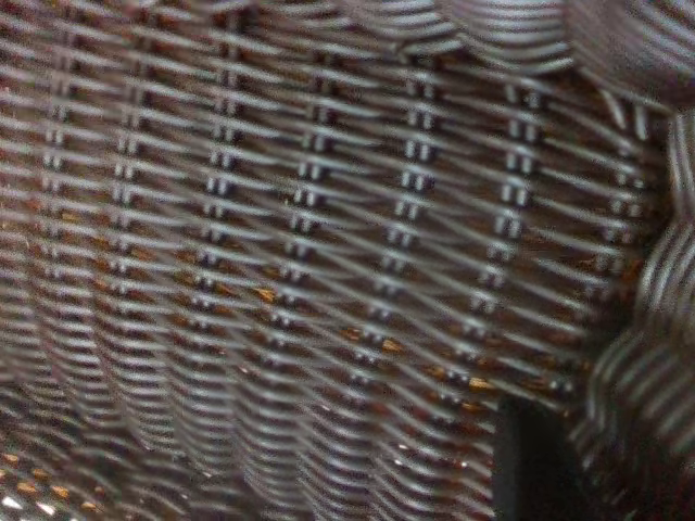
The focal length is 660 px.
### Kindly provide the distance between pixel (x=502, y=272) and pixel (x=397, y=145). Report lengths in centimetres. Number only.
3.5

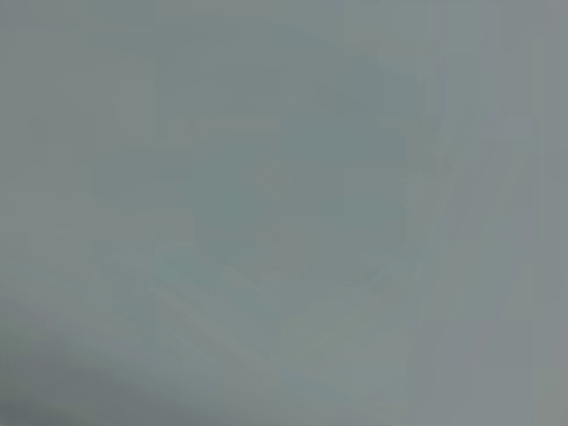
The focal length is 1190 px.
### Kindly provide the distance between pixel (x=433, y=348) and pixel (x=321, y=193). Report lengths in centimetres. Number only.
13.3

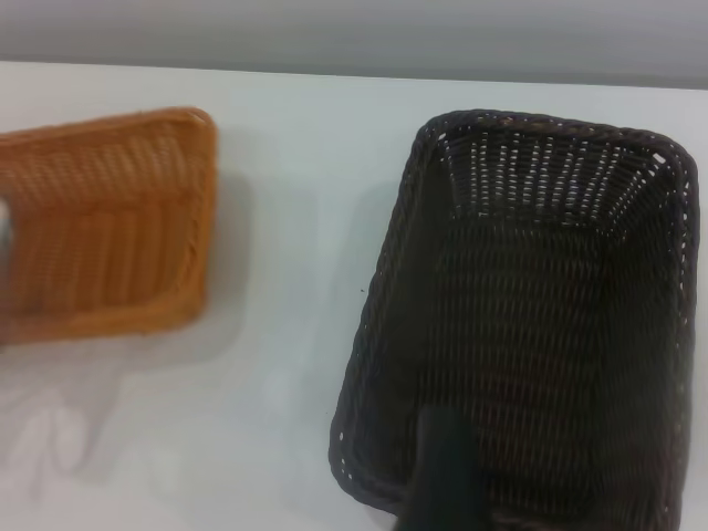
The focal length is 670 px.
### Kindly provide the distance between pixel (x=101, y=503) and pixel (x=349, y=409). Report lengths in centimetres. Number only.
22.5

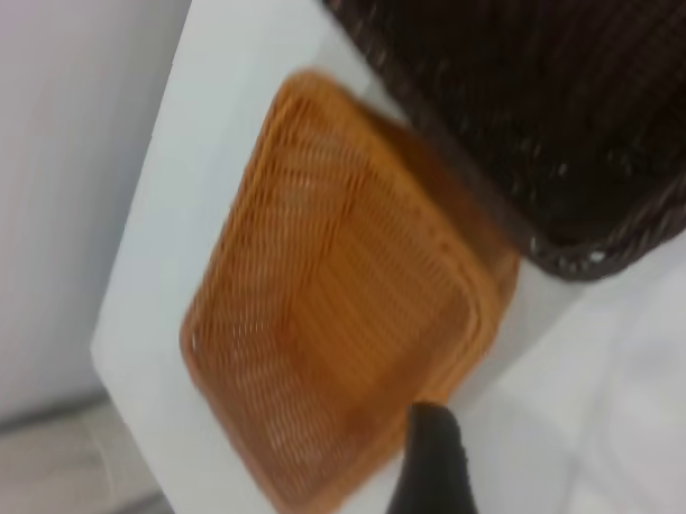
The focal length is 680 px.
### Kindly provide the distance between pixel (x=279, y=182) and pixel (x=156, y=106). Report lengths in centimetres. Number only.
38.5

